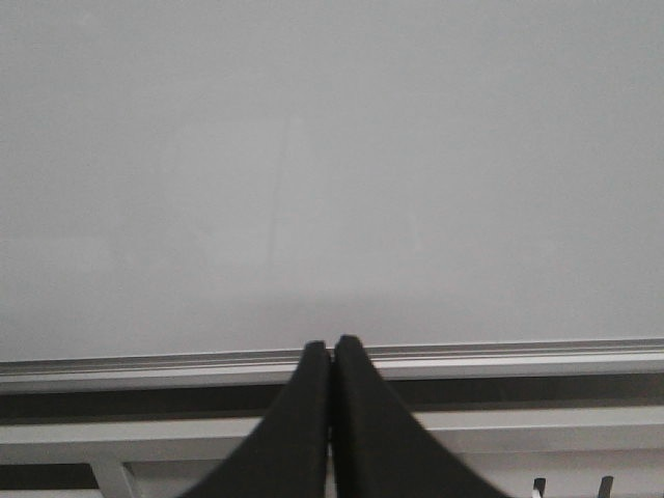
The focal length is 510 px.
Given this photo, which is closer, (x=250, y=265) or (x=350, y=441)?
(x=350, y=441)

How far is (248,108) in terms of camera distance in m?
0.226

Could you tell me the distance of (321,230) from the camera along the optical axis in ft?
0.814

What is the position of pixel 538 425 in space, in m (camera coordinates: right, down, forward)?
(0.116, 0.107, 0.293)

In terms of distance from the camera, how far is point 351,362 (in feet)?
0.322

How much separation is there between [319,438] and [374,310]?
0.194 metres

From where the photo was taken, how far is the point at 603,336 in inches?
10.54

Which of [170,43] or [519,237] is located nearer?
[170,43]

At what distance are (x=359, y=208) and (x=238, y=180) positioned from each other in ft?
0.193

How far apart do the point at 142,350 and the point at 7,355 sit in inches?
3.04

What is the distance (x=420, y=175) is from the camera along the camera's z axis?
0.235m

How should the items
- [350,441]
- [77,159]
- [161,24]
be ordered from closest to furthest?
1. [350,441]
2. [161,24]
3. [77,159]

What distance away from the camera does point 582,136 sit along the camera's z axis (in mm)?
225

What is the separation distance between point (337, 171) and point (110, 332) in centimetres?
15.4

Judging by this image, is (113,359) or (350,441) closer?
(350,441)

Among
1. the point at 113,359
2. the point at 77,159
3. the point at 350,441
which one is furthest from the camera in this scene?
the point at 113,359

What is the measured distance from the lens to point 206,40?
8.47 inches

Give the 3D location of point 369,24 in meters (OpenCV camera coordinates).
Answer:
(0.014, -0.088, 0.210)

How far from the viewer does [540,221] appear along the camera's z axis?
24.2cm

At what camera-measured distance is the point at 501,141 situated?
0.228 metres

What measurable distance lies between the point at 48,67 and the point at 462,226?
7.80 inches

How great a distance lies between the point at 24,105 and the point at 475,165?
0.668ft

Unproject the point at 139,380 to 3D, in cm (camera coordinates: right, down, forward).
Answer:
(-11.0, 8.0, 28.7)
